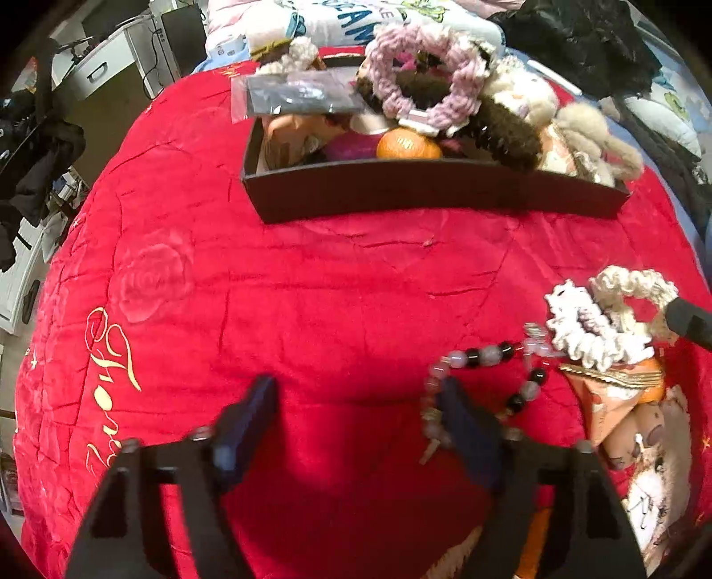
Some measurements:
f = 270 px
Work out how far pixel (543, 394) is from the camera's viewpoint.
A. 5.6 cm
B. 21.1 cm
C. 40.9 cm
D. 10.9 cm

D

At what distance from the camera does pixel (287, 276) appear?
A. 13.7 cm
B. 23.6 cm
C. 40.7 cm

A

From where the camera is, is pixel (416, 132) the more distant one compared to pixel (379, 479)?
A. No
B. Yes

B

What's the distance to pixel (289, 462) from the camera position?
A. 9.8 cm
B. 13.8 cm
C. 4.9 cm
D. 7.0 cm

A

How far away does pixel (409, 397) sit from the point where this was shot?
A. 11.1 cm
B. 20.1 cm

A

Checking: how far is pixel (568, 339) from my camera right now?
A. 10.8 cm
B. 6.1 cm

A

